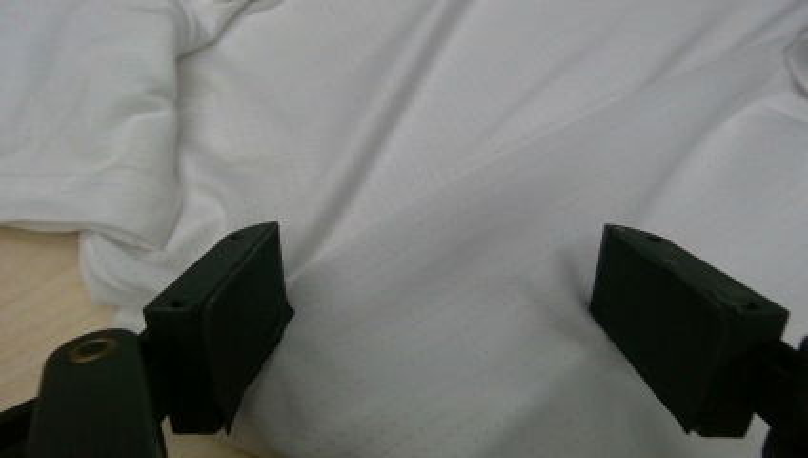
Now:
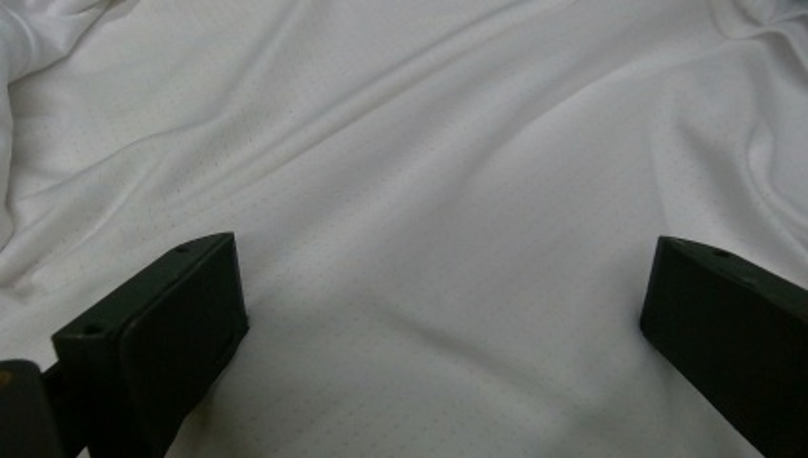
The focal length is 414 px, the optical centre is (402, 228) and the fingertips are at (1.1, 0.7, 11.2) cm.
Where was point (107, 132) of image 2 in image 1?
[255, 115]
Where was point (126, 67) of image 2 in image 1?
[270, 56]
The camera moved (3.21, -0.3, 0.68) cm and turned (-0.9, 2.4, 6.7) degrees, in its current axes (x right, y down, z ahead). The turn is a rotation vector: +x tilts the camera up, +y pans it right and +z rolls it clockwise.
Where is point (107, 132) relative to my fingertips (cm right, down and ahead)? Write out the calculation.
Same point in image 1: (255, 115)
Lens distortion: small
Corrected for the turn = (255, 115) rotated by (0.9, -2.4, -6.7) degrees = (222, 125)
Shift in x = 222 - 107 = 115 px
Pixels from centre = 222 - 402 = -180 px
Depth = (focal length * move right - pixels from centre * move ahead) / shift = (414 * 3.21 - (-180) * 0.68) / 115 = (1328.94 - (-122.4)) / 115 = 1451.34 / 115 = 12.6 cm
Right of the camera = (x - centre x) * depth / focal length = (107 - 402) * 12.6 / 414 = -9.0 cm
Down from the camera = (y - centre y) * depth / focal length = (132 - 228) * 12.6 / 414 = -2.9 cm
From the fingertips = (right, down, depth) - fingertips = (-9.0, -2.9, 12.6) - (1.1, 0.7, 11.2) = (-10.1, -3.6, 1.4) cm
Would the fingertips close on that exact spot? no
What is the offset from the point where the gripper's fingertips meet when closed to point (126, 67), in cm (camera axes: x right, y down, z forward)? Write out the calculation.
Same point in image 1: (270, 56)
Lens distortion: small
Corrected for the turn = (270, 56) rotated by (0.9, -2.4, -6.7) degrees = (230, 64)
Shift in x = 230 - 126 = 104 px
Pixels from centre = 230 - 402 = -172 px
Depth = (focal length * move right - pixels from centre * move ahead) / shift = (414 * 3.21 - (-172) * 0.68) / 104 = (1328.94 - (-116.96)) / 104 = 1445.9 / 104 = 13.9 cm
Right of the camera: about -9.4 cm
Down from the camera: about -5.5 cm
From the fingertips = (right, down, depth) - fingertips = (-9.4, -5.5, 13.9) - (1.1, 0.7, 11.2) = (-10.5, -6.2, 2.7) cm
Would the fingertips close on that exact spot? no
